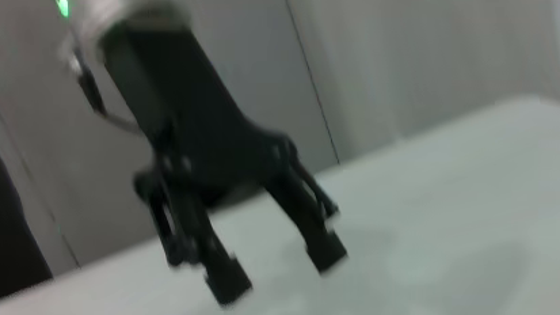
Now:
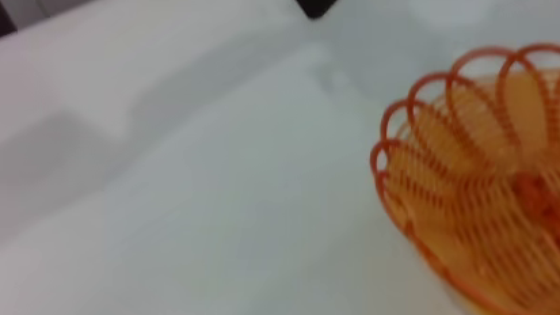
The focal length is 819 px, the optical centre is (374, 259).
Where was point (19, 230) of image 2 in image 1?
out of view
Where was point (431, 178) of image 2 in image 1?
out of view
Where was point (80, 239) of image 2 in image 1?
out of view
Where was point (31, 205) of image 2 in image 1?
out of view
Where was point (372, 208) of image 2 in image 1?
out of view
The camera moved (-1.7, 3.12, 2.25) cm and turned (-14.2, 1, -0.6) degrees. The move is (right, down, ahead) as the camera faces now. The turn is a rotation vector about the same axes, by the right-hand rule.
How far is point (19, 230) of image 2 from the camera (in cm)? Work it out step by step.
Same point in image 1: out of view, so can't triangulate
Estimated depth ≈ 49.4 cm
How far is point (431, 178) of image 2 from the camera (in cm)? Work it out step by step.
Same point in image 1: out of view, so can't triangulate
Estimated depth ≈ 37.4 cm
